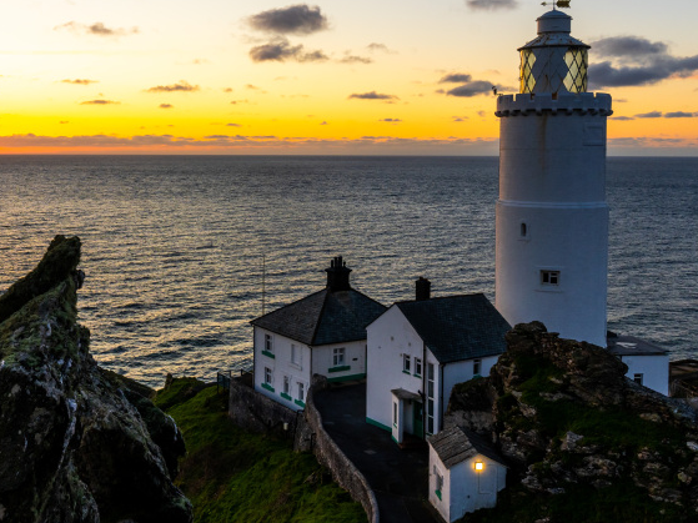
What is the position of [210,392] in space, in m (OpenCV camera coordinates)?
(-9.34, 8.55, 46.59)

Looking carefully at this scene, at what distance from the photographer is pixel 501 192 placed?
1431 inches

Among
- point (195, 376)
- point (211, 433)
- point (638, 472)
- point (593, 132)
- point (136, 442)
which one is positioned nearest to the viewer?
point (136, 442)

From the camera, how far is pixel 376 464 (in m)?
32.1

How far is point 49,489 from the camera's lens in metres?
8.17

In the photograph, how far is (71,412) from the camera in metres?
8.31

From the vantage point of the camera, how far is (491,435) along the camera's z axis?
96.5ft

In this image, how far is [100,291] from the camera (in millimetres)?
77323

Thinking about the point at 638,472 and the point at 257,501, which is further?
the point at 257,501

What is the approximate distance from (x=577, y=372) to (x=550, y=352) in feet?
4.88

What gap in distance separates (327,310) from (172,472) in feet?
91.2

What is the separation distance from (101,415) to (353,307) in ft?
103

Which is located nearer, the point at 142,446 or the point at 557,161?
the point at 142,446

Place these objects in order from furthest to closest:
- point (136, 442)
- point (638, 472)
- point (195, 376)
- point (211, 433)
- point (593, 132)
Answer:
point (195, 376), point (211, 433), point (593, 132), point (638, 472), point (136, 442)

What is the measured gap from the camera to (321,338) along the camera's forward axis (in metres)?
40.3

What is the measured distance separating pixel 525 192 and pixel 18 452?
29.9 metres

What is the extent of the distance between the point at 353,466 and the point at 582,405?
9562mm

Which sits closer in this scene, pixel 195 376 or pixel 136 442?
pixel 136 442

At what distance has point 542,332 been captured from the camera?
30.3 meters

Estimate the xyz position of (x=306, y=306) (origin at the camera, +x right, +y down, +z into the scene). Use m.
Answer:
(-2.80, 2.63, 43.17)

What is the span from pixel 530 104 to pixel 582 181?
4.28 metres

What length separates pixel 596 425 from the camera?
2721 centimetres

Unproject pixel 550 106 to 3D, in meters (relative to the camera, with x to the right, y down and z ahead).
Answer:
(9.07, -7.28, 33.75)
